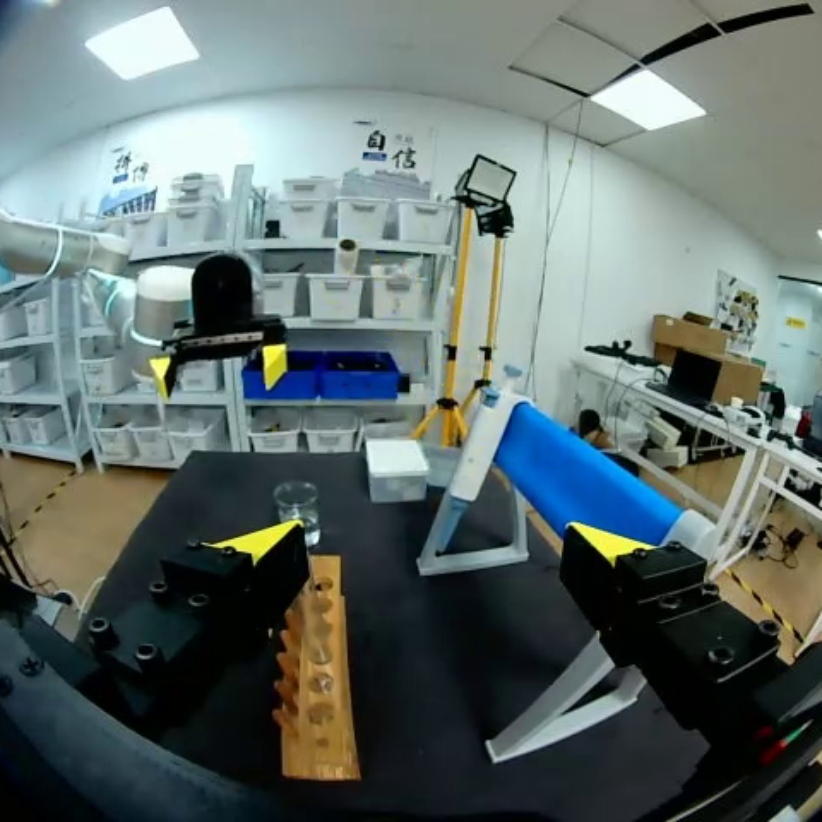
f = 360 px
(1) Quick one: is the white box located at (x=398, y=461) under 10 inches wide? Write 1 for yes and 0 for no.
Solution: 1
